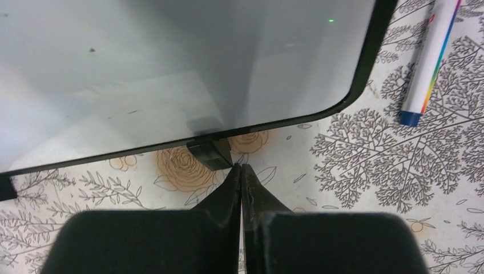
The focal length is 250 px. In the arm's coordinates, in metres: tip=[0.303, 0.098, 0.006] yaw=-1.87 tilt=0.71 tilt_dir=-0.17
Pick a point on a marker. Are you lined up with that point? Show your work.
Marker: at (415, 89)
Spot straight below the gripper: (243, 168)
Error right in the image ≈ 0.091 m
Error up in the image ≈ 0.047 m
Image right, in the arm's axes = (cos(yaw), sin(yaw)) = (cos(-1.87), sin(-1.87)) = (-0.295, -0.956)
Image up, in the arm's axes = (-sin(yaw), cos(yaw)) = (0.956, -0.295)
Move = error right · image right + error up · image up = 0.091 · (-0.295, -0.956) + 0.047 · (0.956, -0.295) = (0.018, -0.101) m
Goal = tip + move = (0.303, 0.098) + (0.018, -0.101) = (0.321, -0.003) m
Distance to move = √(0.018² + (-0.101)²) = 0.103 m
Lined up (within 0.02 m)? 0.103 ≥ 0.02, so no
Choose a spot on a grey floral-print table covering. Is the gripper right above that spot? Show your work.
Grey floral-print table covering: at (348, 162)
Spot straight below the gripper: (243, 168)
Error right in the image ≈ 0.062 m
Error up in the image ≈ 0.006 m
Image right, in the arm's axes = (cos(yaw), sin(yaw)) = (cos(-1.87), sin(-1.87)) = (-0.295, -0.956)
Image up, in the arm's axes = (-sin(yaw), cos(yaw)) = (0.956, -0.295)
Move = error right · image right + error up · image up = 0.062 · (-0.295, -0.956) + 0.006 · (0.956, -0.295) = (-0.013, -0.061) m
Goal = tip + move = (0.303, 0.098) + (-0.013, -0.061) = (0.290, 0.037) m
Distance to move = √((-0.013)² + (-0.061)²) = 0.062 m
Lined up (within 0.02 m)? 0.062 ≥ 0.02, so no
